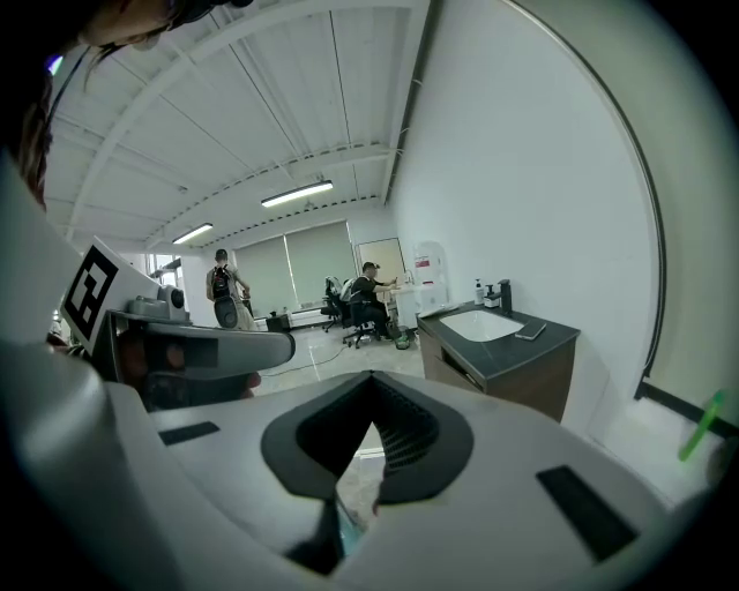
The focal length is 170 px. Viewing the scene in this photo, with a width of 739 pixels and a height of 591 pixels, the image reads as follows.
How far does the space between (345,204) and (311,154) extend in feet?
6.147

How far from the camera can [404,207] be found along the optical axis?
2643mm

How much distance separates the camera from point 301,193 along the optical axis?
2413mm

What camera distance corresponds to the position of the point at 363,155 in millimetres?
2088

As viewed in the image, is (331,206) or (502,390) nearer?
(502,390)

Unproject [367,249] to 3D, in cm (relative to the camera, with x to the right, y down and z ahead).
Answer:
(-12.4, -85.8, 376.9)

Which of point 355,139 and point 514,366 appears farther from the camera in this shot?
point 355,139

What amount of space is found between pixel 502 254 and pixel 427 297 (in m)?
0.942

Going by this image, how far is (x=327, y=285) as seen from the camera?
2.832 meters

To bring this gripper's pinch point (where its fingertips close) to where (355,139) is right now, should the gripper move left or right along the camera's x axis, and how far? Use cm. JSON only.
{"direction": "left", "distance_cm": 23.8}

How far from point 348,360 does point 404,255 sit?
2234 mm

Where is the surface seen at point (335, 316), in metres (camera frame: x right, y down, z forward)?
(-0.889, 0.651, 4.012)

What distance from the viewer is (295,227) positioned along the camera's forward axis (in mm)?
3904

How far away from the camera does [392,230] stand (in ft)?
12.806

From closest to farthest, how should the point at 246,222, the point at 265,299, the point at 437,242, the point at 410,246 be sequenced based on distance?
the point at 437,242, the point at 410,246, the point at 246,222, the point at 265,299

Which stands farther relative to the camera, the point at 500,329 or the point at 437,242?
the point at 437,242

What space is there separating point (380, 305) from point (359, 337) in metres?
0.620

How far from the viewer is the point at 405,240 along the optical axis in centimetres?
307.7

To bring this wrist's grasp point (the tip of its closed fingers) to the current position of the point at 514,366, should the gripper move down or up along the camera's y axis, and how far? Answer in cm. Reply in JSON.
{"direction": "down", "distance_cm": 18.2}

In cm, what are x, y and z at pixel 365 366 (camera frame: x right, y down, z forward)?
(-9.7, 94.7, 203.2)

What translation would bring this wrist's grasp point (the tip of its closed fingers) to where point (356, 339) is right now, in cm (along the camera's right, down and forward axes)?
(-26.8, 76.2, 262.2)

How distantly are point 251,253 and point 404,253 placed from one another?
12.806 feet

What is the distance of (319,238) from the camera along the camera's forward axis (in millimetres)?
4024

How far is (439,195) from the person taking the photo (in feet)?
4.670

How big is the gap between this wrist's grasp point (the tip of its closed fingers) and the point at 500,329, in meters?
0.836

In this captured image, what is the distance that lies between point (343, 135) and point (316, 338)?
134.67 inches

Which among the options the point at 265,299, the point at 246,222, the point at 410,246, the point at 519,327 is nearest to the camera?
the point at 519,327
